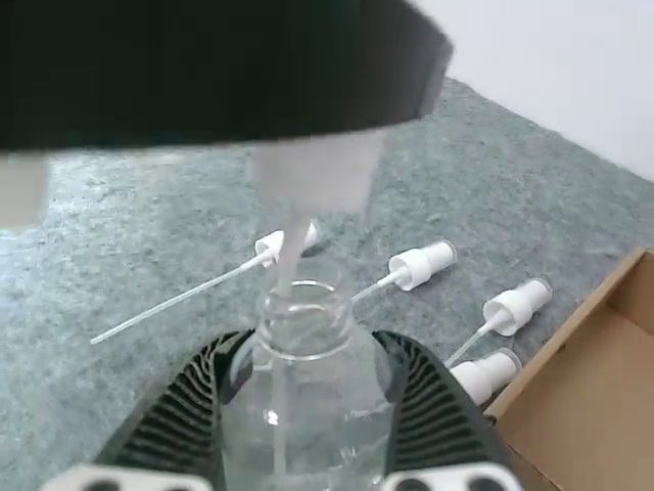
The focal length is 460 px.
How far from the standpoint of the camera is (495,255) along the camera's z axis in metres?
0.318

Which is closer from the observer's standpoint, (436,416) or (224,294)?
(436,416)

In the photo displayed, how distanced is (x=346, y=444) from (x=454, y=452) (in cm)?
3.0

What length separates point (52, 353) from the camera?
244 millimetres

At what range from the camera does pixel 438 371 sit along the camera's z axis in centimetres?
10.4

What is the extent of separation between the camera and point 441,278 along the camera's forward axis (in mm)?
301

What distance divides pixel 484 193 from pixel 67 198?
300 millimetres

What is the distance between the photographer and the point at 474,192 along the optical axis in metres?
0.360

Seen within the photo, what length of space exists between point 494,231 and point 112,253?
0.257 m

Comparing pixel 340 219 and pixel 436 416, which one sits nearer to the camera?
pixel 436 416

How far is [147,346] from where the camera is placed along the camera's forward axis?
0.248 metres

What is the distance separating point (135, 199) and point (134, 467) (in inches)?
10.52

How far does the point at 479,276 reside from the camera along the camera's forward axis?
0.998 feet

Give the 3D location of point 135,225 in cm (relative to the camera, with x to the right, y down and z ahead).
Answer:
(-13.0, -1.3, 29.9)

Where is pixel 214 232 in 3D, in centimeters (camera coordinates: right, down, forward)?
(-7.9, -0.9, 29.9)

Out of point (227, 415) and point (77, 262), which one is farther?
point (77, 262)

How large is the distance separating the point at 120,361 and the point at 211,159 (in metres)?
0.164

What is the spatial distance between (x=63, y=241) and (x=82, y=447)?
0.130 meters

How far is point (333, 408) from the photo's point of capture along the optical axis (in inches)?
4.16

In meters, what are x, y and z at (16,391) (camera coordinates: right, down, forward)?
(-0.161, 0.073, 0.232)

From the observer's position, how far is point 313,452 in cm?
10.4
